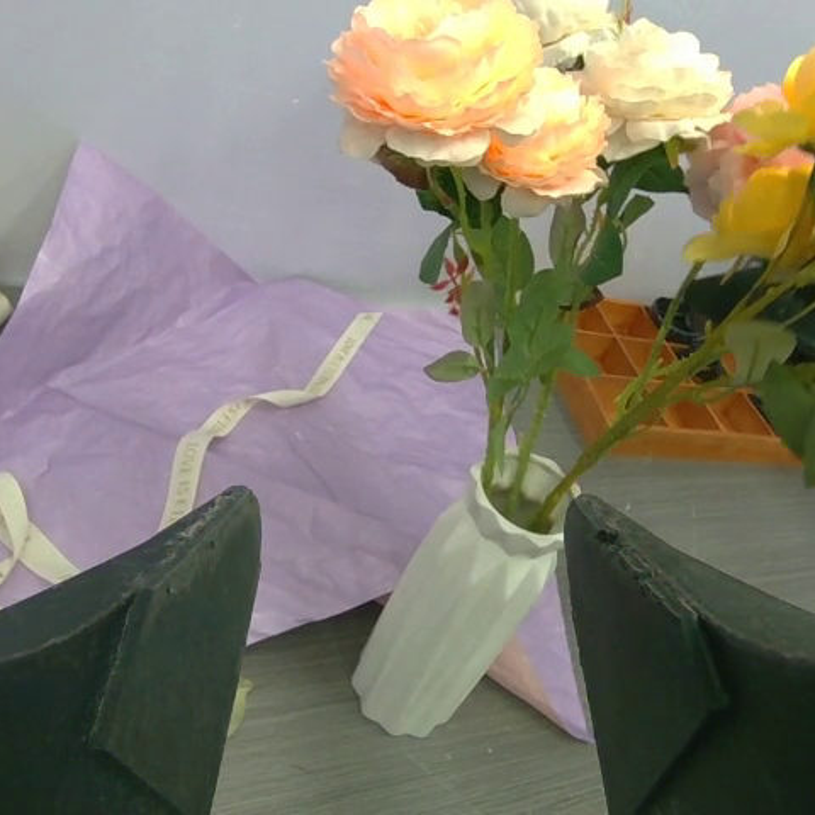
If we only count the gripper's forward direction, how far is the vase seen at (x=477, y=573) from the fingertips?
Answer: ~11.5 cm
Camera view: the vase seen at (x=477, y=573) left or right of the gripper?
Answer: Right
